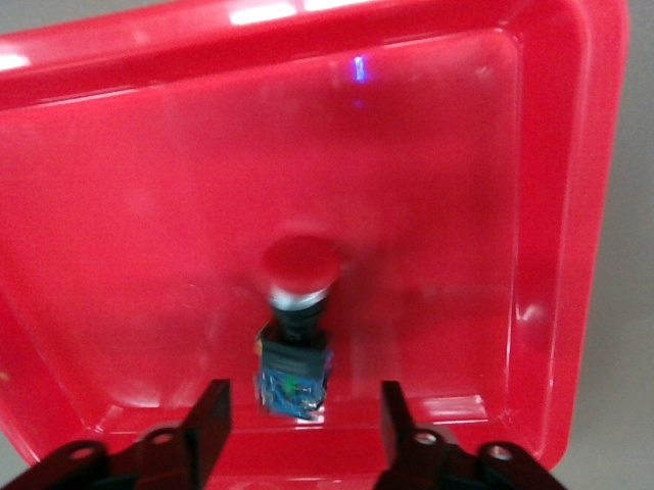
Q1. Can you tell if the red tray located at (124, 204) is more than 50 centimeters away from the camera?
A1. no

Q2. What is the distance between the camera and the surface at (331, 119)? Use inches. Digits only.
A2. 6.9

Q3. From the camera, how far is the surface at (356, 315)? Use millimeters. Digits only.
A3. 220

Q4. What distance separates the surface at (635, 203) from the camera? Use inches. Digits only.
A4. 7.1

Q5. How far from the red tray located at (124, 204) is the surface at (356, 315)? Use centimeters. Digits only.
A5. 13.6

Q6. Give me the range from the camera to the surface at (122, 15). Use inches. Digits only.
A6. 5.7

